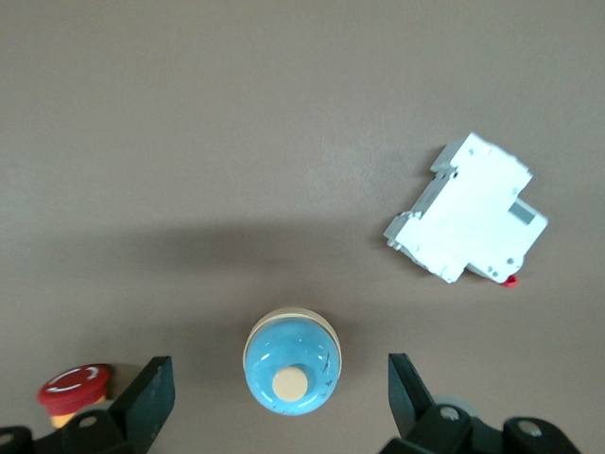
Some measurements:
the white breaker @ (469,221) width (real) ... 66mm
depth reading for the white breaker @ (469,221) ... 204mm
